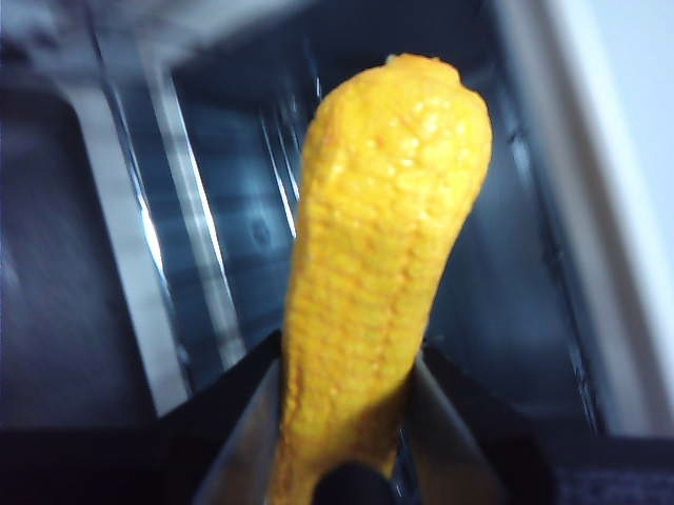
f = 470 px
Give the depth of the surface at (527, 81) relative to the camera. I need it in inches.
5.8 in.
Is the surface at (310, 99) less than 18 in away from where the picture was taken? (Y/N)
Y.
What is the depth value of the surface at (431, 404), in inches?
3.9 in.
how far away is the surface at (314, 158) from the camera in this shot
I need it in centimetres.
9.3 cm.
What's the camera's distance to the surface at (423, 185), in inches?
3.5 in.
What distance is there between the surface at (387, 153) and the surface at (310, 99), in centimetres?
20.6 cm.
